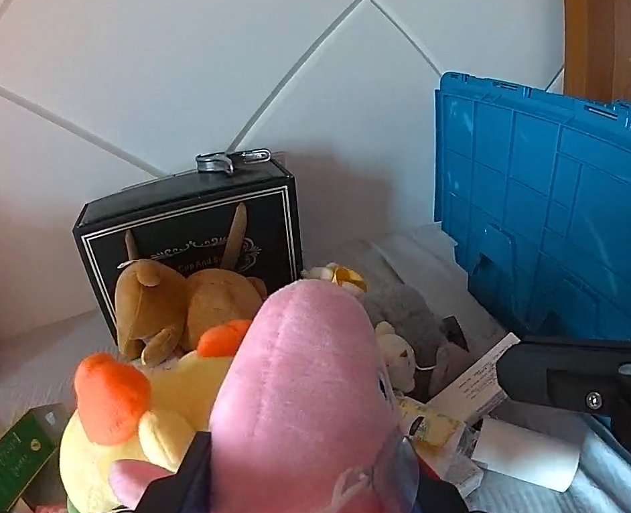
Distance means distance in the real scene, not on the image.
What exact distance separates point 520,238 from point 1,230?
2.201 ft

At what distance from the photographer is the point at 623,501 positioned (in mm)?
251

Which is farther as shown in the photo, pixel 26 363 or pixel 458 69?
pixel 458 69

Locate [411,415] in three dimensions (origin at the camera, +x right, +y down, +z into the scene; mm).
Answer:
(79, 126, 308)

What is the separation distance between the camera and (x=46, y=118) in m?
0.46

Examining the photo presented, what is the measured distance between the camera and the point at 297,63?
0.58 m

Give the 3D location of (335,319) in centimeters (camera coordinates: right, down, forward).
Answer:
(0.7, 2.1, 13.5)

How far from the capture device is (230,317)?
1.380 ft

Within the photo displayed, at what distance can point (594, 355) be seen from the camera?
0.10 m

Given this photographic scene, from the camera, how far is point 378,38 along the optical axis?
23.76 inches

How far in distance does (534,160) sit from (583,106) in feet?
0.25

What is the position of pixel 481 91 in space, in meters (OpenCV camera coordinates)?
(0.175, -0.183, 0.392)

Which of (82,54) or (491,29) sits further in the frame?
(491,29)

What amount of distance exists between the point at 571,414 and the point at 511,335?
12.0cm

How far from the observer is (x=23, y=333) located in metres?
0.55

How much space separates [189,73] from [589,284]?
0.54 m

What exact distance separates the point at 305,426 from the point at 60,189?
55.8 centimetres

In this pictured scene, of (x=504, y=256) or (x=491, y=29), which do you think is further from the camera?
(x=491, y=29)

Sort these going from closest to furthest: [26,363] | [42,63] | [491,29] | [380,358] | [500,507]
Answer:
[380,358] < [500,507] < [42,63] < [26,363] < [491,29]

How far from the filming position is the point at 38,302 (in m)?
0.55

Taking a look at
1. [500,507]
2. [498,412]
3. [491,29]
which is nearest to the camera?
[500,507]

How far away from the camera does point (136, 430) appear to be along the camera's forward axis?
177 millimetres

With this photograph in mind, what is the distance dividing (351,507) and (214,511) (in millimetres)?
39
